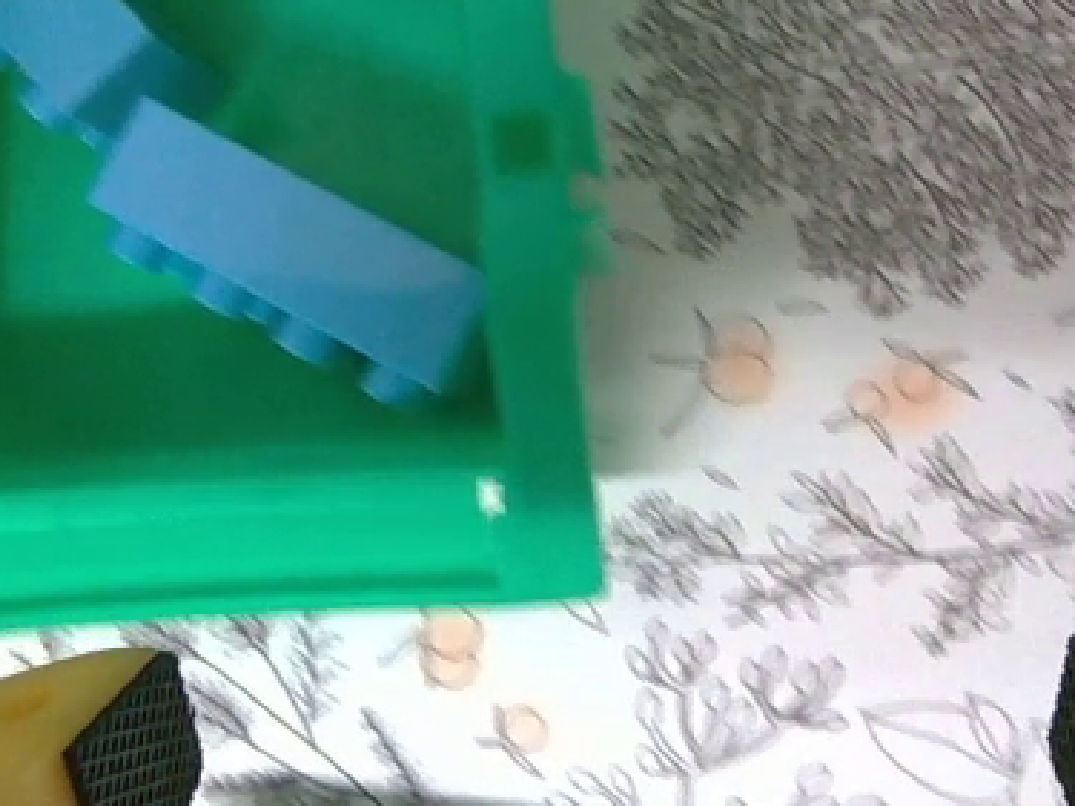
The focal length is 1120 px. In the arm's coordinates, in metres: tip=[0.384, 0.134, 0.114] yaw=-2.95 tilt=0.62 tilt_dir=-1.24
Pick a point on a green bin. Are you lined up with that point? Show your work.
Green bin: at (520, 156)
Spot straight below the gripper: (676, 579)
Gap right in the picture ≈ -0.012 m
Gap up in the picture ≈ 0.052 m
Picture right, in the arm's axes = (cos(yaw), sin(yaw)) = (cos(-2.95), sin(-2.95)) = (-0.982, -0.190)
Picture up, in the arm's axes = (-sin(yaw), cos(yaw)) = (0.190, -0.982)
Move = gap right × picture right + gap up × picture up = -0.012 × (-0.982, -0.190) + 0.052 × (0.190, -0.982) = (0.022, -0.049) m
Goal = tip + move = (0.384, 0.134) + (0.022, -0.049) = (0.406, 0.085) m
Length of the move = √(0.022² + (-0.049)²) = 0.054 m
Lined up (within 0.02 m)? 0.054 ≥ 0.02, so no
